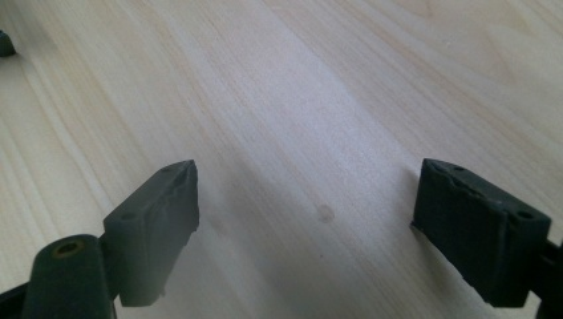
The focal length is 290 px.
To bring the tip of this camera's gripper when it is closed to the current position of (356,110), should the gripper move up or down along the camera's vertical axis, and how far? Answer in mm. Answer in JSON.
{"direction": "up", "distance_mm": 26}

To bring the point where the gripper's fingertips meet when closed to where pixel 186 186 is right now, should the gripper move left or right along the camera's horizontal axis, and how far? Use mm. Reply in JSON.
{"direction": "left", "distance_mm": 37}

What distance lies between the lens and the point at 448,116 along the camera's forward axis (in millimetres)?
111

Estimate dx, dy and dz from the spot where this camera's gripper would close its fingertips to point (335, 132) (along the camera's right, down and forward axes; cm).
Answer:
(1.3, -1.7, 0.2)

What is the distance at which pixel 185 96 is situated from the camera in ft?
0.417

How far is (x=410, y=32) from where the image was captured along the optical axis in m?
0.121

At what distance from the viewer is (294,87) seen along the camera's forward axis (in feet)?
0.398

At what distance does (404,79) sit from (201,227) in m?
0.100

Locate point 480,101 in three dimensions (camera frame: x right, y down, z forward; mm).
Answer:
(77, -22, 111)

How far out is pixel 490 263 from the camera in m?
0.064

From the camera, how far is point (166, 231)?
0.074m

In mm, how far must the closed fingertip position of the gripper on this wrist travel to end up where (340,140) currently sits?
20

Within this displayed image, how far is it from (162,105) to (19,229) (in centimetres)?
7.8

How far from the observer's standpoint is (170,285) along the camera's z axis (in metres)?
0.108

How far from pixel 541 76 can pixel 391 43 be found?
5.8 cm

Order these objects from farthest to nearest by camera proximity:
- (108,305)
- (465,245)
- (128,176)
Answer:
(128,176) > (465,245) > (108,305)

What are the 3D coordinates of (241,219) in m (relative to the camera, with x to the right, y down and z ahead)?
(-0.015, 0.023, 0.110)

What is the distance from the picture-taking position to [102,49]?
13.8 centimetres

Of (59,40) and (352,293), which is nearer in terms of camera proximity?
(352,293)

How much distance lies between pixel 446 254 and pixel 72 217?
13.7 cm

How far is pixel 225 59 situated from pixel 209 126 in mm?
32

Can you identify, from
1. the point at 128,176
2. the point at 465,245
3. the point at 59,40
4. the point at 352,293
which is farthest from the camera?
the point at 59,40

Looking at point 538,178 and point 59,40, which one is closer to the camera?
point 538,178

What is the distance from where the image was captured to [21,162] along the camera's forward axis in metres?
0.127

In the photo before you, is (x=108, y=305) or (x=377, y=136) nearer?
(x=108, y=305)

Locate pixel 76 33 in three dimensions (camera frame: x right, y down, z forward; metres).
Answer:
(-0.102, -0.062, 0.142)

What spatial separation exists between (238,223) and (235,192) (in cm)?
1.2
